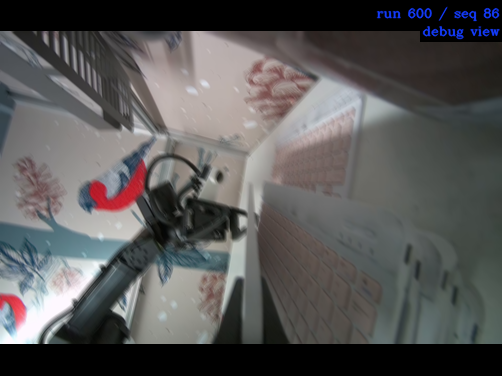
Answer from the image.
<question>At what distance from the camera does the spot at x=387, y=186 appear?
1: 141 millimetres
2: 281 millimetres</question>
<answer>1: 141 millimetres</answer>
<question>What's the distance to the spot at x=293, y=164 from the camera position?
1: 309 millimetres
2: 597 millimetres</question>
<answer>1: 309 millimetres</answer>
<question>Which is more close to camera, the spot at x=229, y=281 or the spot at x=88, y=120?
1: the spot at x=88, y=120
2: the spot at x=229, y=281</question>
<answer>1: the spot at x=88, y=120</answer>
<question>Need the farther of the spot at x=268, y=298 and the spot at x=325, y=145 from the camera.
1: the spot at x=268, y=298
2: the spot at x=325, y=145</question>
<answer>2: the spot at x=325, y=145</answer>
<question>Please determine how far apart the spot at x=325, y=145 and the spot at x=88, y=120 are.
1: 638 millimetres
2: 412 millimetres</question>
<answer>2: 412 millimetres</answer>
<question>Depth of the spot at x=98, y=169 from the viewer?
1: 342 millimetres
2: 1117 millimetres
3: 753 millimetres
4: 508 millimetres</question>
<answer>3: 753 millimetres</answer>
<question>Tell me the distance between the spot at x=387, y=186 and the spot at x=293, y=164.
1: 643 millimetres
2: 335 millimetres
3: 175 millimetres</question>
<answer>3: 175 millimetres</answer>
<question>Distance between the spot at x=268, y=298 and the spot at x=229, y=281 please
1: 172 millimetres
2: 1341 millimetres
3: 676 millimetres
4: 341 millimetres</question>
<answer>3: 676 millimetres</answer>
